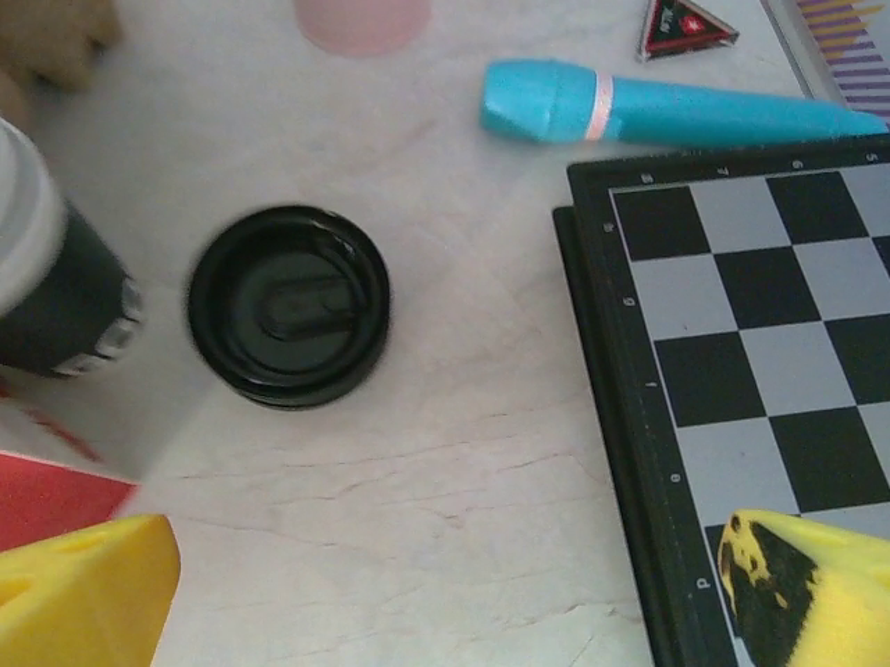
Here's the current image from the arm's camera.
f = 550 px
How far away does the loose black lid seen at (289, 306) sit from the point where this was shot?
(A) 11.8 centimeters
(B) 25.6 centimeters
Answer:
B
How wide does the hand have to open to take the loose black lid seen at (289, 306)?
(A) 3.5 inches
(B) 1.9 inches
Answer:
A
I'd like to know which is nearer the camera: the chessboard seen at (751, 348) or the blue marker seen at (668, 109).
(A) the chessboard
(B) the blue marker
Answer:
A
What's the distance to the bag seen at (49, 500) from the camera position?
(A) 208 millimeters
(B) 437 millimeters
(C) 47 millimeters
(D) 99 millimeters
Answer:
A
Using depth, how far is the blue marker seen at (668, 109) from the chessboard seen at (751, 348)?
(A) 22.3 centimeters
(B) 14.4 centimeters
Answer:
B
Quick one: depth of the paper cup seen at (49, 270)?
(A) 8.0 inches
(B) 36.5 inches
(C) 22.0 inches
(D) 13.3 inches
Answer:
A
